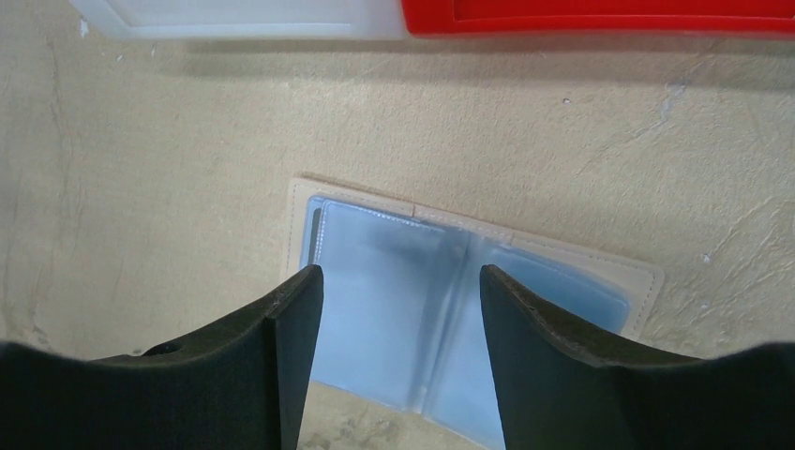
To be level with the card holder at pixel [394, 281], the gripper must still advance 1.8 centimetres.
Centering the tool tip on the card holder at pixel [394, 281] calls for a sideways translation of 0.3 centimetres to the left.
